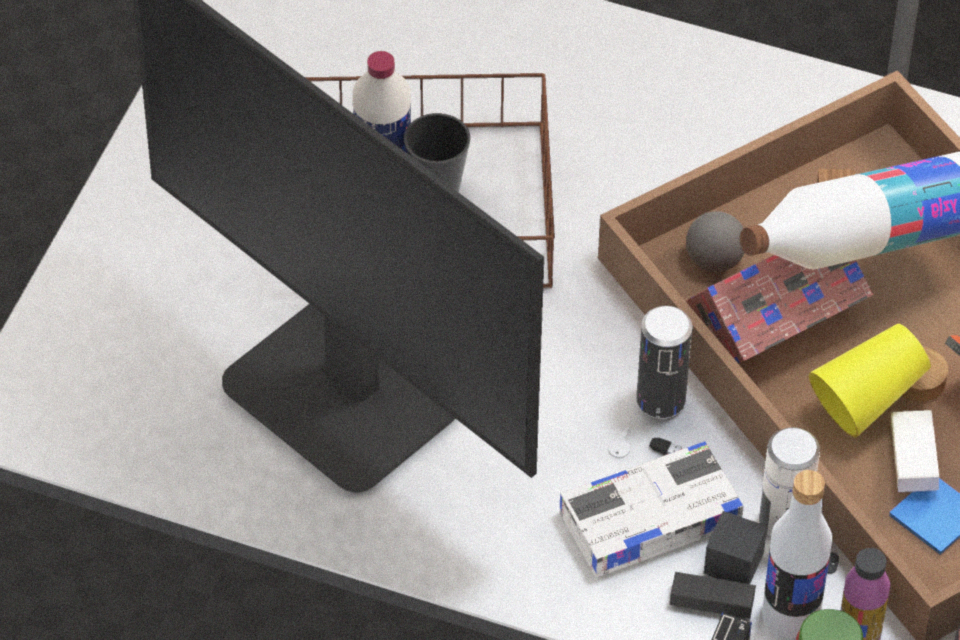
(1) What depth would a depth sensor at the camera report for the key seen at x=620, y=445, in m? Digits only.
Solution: 3.77
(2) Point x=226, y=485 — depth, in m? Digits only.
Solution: 3.73
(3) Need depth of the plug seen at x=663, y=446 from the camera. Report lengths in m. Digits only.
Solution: 3.76
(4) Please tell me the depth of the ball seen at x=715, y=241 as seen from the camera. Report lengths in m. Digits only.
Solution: 3.86
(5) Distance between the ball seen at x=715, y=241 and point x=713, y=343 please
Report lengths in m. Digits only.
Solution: 0.15
